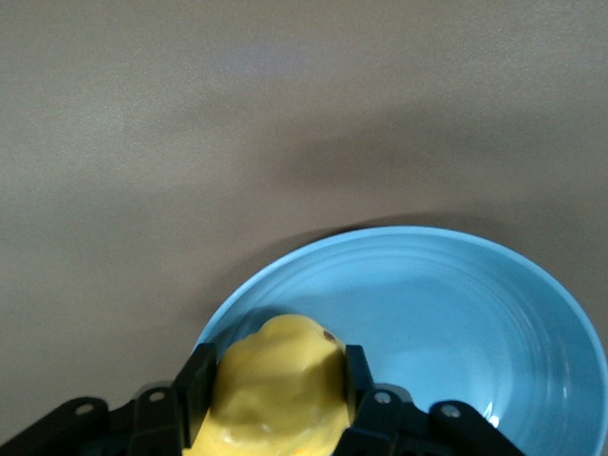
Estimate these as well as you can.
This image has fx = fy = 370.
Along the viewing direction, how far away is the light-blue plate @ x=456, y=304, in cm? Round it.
Roughly 18 cm from the viewpoint.
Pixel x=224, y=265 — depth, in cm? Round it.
18 cm from the camera.
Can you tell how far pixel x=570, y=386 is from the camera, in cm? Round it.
Its depth is about 18 cm.
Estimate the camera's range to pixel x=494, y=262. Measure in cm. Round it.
17 cm.
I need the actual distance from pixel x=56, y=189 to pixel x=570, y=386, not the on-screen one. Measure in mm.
~265 mm
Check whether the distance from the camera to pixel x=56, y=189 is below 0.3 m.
Yes
